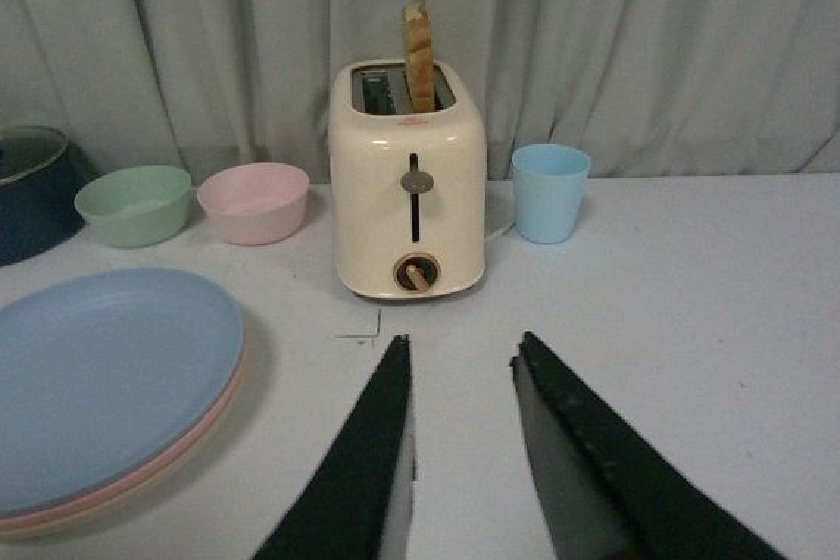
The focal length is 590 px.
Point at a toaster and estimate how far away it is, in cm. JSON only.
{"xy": [408, 169], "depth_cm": 44.6}
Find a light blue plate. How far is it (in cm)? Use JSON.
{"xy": [63, 390], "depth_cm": 43.3}
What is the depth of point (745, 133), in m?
0.678
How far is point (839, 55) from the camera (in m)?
0.626
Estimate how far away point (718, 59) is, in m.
0.628
